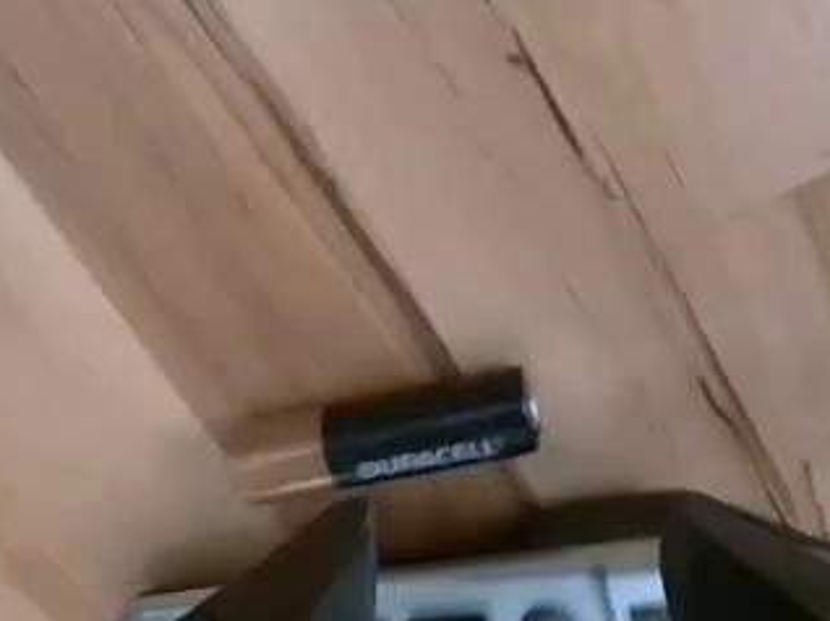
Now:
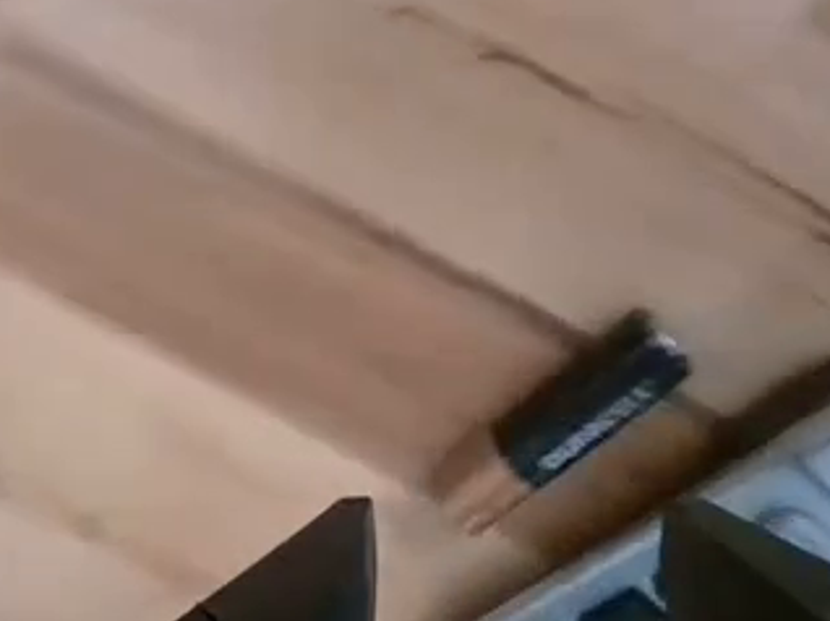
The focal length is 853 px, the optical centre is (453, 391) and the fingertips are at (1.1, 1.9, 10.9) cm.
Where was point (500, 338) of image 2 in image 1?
[375, 328]
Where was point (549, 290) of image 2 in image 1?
[442, 305]
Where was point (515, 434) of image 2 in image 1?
[344, 428]
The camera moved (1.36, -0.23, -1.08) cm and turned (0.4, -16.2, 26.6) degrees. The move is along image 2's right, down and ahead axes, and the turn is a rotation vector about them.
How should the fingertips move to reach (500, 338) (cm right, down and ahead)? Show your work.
Same point in image 1: (375, 328)
Lens distortion: small
Without the rotation = (375, 328) rotated by (-0.4, 16.2, -26.6) degrees = (591, 320)
Parallax in x = 591 - 500 = 91 px
Pixels from centre = 591 - 453 = 138 px
Depth = (focal length * move right - pixels from centre * move ahead) / parallax = (853 * 1.36 - 138 * (-1.08)) / 91 = (1160.08 - (-149.04)) / 91 = 1309.12 / 91 = 14.4 cm
Right of the camera = (x - centre x) * depth / focal length = (500 - 453) * 14.4 / 853 = 0.8 cm
Down from the camera = (y - centre y) * depth / focal length = (338 - 391) * 14.4 / 853 = -0.9 cm
From the fingertips = (right, down, depth) - fingertips = (0.8, -0.9, 14.4) - (1.1, 1.9, 10.9) = (-0.3, -2.8, 3.5) cm
If I closed now, would that point be between the fingertips? no
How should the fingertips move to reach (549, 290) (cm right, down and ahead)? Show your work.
Same point in image 1: (442, 305)
Lens distortion: small
Without the rotation = (442, 305) rotated by (-0.4, 16.2, -26.6) degrees = (642, 266)
Parallax in x = 642 - 549 = 93 px
Pixels from centre = 642 - 453 = 189 px
Depth = (focal length * move right - pixels from centre * move ahead) / parallax = (853 * 1.36 - 189 * (-1.08)) / 93 = (1160.08 - (-204.12)) / 93 = 1364.2 / 93 = 14.7 cm
Right of the camera = (x - centre x) * depth / focal length = (549 - 453) * 14.7 / 853 = 1.7 cm
Down from the camera = (y - centre y) * depth / focal length = (290 - 391) * 14.7 / 853 = -1.7 cm
From the fingertips = (right, down, depth) - fingertips = (1.7, -1.7, 14.7) - (1.1, 1.9, 10.9) = (0.6, -3.6, 3.8) cm
If I closed now, would that point be between the fingertips? no
